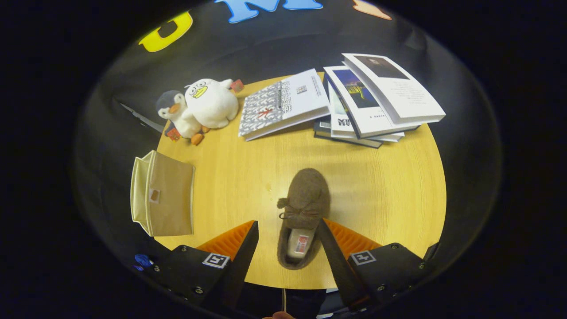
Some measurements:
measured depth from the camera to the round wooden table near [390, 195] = 26.7 cm
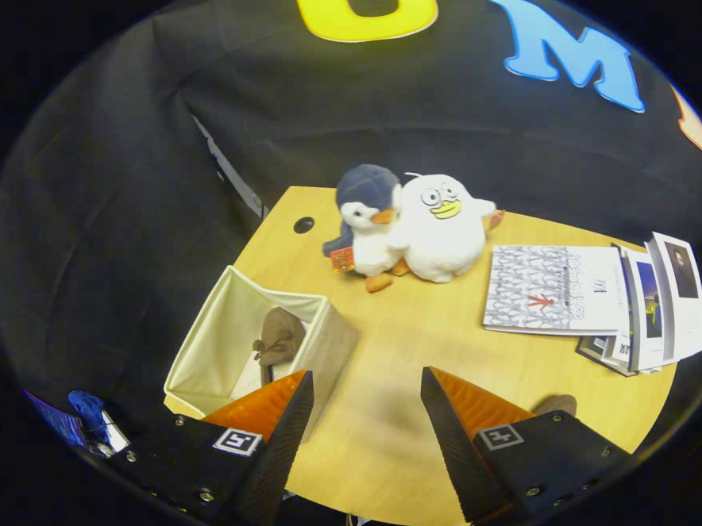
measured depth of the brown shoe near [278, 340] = 44.2 cm
